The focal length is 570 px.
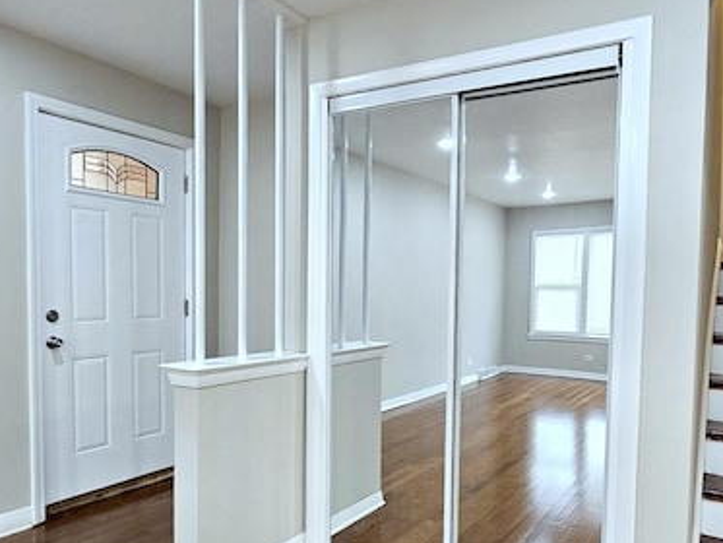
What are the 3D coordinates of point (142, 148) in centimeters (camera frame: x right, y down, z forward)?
(-131, -73, 370)

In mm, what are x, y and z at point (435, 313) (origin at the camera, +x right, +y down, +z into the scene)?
(345, 196, 2584)

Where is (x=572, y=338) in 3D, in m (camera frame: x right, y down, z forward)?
(1.13, 0.36, 2.91)

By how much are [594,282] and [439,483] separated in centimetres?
134

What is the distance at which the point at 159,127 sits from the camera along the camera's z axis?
380 centimetres

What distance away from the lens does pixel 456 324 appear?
7.88 feet

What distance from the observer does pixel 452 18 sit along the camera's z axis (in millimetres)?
2363

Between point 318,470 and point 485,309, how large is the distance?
123 cm

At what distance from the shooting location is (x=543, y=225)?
323cm

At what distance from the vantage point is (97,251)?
11.3 feet

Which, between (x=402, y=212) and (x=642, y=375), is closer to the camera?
(x=642, y=375)

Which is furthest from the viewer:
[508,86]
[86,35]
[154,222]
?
[154,222]

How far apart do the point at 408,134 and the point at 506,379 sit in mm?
1638

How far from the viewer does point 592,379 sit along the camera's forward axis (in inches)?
96.9

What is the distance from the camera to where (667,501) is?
1790mm

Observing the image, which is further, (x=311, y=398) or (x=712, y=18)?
(x=311, y=398)

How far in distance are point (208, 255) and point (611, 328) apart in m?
2.92

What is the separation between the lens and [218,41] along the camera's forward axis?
3.10m

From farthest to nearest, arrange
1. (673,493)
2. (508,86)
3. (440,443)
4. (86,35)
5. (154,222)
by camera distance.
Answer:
(154,222) → (86,35) → (440,443) → (508,86) → (673,493)

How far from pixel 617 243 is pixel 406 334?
126cm

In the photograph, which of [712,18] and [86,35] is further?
[86,35]

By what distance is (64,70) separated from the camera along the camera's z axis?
3318 millimetres

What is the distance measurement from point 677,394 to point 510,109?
4.56 feet
